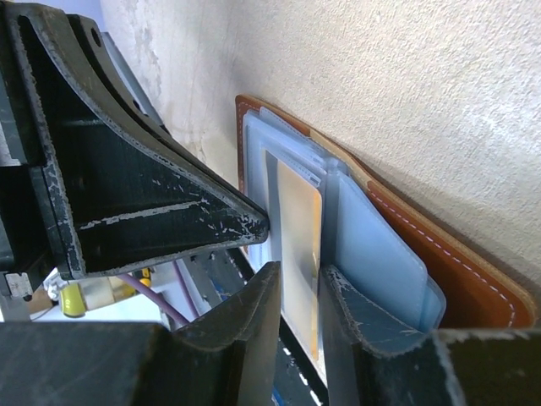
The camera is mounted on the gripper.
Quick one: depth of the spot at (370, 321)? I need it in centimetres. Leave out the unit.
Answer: 8.1
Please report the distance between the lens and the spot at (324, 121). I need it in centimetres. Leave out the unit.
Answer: 14.0
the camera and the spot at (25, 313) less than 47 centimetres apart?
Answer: Nope.
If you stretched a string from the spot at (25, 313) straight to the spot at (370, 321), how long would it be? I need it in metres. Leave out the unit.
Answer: 1.371
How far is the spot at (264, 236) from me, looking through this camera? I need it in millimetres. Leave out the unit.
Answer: 177
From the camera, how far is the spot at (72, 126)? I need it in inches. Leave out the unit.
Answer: 5.5
